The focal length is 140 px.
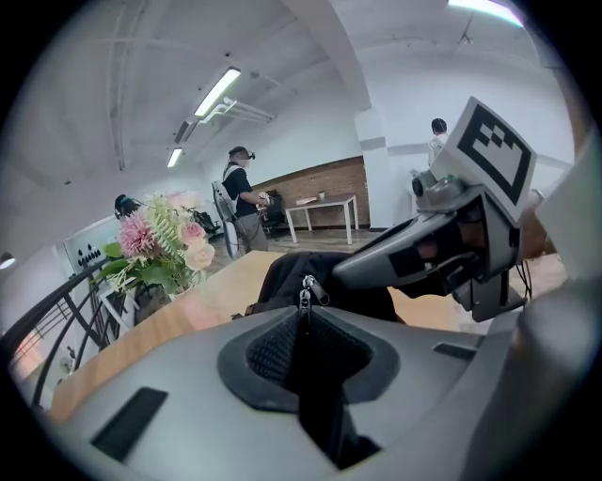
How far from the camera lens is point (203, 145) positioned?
3247mm

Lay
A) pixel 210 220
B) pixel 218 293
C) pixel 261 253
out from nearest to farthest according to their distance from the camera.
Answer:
pixel 218 293 < pixel 261 253 < pixel 210 220

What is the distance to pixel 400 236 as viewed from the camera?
8.7cm

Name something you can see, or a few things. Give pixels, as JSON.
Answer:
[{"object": "person", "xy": [239, 197]}]

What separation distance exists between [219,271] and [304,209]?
2836mm

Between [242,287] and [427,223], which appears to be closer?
[427,223]

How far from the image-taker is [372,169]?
82.92 inches

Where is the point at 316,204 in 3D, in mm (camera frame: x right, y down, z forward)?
(264, -598, 2395)

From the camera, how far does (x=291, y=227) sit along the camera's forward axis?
110.40 inches

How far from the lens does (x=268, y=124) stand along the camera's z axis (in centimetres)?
268.9

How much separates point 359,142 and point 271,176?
6.970 ft

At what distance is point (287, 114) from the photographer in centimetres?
243.2

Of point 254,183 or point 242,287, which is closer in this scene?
point 242,287

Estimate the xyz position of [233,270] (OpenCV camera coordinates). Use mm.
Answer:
(-290, 135, 569)

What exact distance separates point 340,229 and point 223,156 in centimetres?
403.8

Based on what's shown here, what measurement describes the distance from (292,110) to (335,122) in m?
1.001

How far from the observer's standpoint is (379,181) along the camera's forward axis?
83.99 inches

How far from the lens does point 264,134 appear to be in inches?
111.75
